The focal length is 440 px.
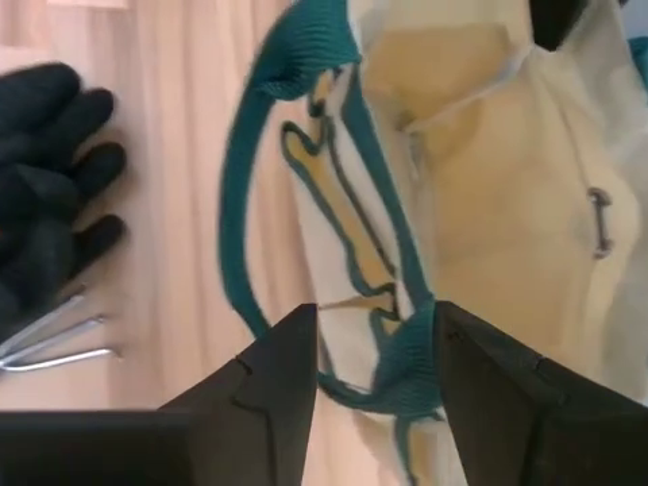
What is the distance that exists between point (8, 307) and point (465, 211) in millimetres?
227

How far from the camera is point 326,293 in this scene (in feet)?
0.83

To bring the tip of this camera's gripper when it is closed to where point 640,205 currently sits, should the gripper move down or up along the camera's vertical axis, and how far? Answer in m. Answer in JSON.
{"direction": "up", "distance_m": 0.033}

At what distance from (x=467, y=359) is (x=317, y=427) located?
0.20 m

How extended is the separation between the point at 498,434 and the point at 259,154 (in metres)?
0.22

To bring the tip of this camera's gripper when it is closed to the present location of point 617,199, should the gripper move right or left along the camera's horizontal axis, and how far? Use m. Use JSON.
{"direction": "right", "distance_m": 0.104}

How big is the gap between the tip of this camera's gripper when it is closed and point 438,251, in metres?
0.18

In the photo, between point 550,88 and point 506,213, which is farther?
point 506,213

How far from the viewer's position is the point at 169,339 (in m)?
0.24

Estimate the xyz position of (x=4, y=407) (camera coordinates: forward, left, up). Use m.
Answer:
(0.217, 0.157, -0.081)

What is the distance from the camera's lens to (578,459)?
2.04 inches

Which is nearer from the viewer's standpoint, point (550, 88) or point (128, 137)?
point (550, 88)

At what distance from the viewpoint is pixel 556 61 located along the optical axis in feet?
0.59

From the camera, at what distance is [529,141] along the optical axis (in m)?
0.20

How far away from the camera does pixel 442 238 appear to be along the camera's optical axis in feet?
0.89

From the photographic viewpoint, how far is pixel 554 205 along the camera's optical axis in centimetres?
19.9

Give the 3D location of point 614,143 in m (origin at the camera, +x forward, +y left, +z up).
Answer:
(0.167, -0.115, 0.039)

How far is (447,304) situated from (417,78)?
0.17m

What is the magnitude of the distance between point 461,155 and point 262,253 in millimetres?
128

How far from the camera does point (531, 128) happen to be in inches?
7.99

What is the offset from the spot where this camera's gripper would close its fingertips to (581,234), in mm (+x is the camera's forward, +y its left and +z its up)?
(79, -99, 23)

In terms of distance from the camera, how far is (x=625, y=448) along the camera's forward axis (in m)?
0.04

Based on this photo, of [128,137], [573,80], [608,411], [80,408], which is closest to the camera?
[608,411]

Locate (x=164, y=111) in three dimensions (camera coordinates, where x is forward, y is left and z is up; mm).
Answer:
(254, 92, 76)

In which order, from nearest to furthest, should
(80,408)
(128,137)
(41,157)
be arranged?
(41,157) → (80,408) → (128,137)

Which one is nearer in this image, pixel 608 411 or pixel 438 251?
pixel 608 411
